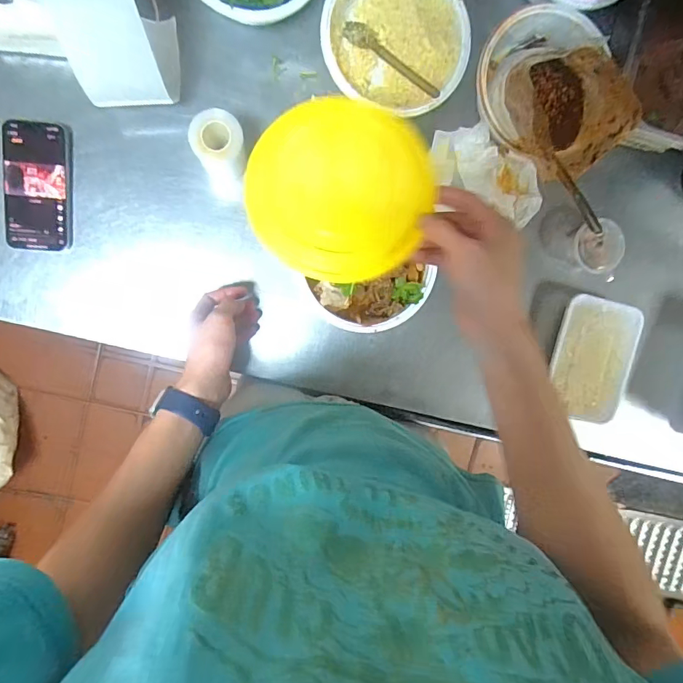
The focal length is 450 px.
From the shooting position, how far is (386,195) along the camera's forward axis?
1.306ft

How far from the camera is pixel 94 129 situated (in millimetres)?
534

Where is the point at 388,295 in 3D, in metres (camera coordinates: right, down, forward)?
(0.057, -0.056, 0.545)

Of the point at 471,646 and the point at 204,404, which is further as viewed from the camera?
the point at 204,404

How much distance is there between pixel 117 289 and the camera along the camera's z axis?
1.836 feet

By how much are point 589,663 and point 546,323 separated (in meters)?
0.516

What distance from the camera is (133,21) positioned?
16.47 inches

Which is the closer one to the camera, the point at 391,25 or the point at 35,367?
the point at 391,25

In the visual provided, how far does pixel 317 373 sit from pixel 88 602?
1.153 ft

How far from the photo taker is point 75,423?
1.390 m

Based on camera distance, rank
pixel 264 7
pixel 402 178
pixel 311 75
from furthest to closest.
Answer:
pixel 311 75, pixel 264 7, pixel 402 178

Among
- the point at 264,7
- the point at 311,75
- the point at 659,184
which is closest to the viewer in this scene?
the point at 264,7

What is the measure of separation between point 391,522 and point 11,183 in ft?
1.848

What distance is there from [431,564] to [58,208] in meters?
0.549

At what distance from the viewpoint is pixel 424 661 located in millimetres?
205

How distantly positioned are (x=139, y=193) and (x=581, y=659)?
0.591m

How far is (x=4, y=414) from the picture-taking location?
1.226 m

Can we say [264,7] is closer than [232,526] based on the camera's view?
No

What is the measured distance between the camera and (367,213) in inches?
15.78

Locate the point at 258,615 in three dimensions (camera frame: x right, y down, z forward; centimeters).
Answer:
(-3.9, 12.9, 21.3)

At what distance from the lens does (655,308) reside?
666 mm

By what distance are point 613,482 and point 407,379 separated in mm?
1341

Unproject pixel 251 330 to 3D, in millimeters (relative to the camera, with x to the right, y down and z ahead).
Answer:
(-112, -13, 561)
